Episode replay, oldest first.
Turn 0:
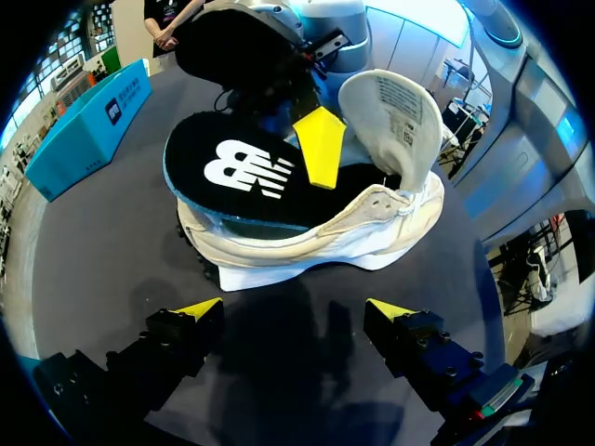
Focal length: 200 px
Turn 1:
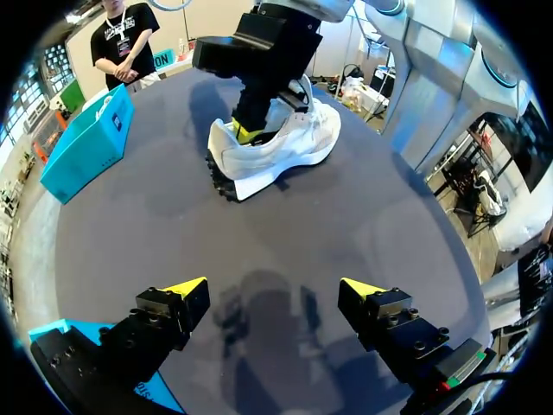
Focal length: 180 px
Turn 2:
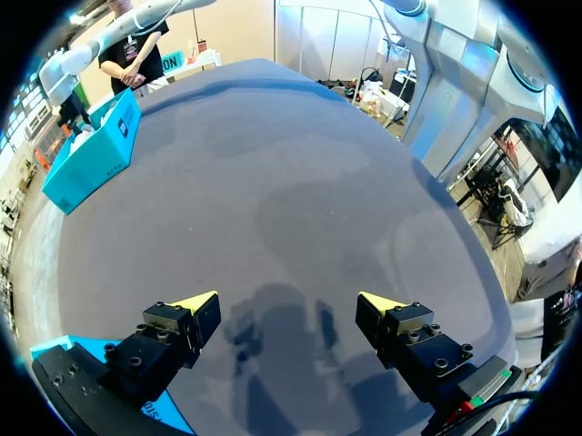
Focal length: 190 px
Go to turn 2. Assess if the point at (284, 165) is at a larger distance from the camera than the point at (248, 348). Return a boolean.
true
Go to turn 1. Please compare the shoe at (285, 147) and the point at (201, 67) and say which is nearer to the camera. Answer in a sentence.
In the depth comparison of the shoe at (285, 147) and the point at (201, 67), the closer one is the point at (201, 67).
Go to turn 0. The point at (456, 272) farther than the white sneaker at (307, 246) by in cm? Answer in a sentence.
Along the depth axis, the point at (456, 272) lies beyond the white sneaker at (307, 246) by 8.9 centimeters.
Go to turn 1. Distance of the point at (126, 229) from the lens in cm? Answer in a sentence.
The camera is separated from the point at (126, 229) by 25.4 centimeters.
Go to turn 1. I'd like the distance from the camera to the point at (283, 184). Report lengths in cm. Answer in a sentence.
The range from the camera to the point at (283, 184) is 30.5 centimeters.
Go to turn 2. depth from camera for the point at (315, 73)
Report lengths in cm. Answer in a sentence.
The camera is separated from the point at (315, 73) by 194.1 centimeters.
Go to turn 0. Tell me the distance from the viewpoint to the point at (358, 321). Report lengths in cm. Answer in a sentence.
The scene depth at the point at (358, 321) is 17.3 centimeters.
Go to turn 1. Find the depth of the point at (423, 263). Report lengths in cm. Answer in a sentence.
In camera coordinates, the point at (423, 263) has a depth of 23.7 centimeters.
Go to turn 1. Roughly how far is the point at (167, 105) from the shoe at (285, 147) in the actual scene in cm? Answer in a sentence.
The point at (167, 105) and the shoe at (285, 147) sit about 52.0 centimeters from each other.
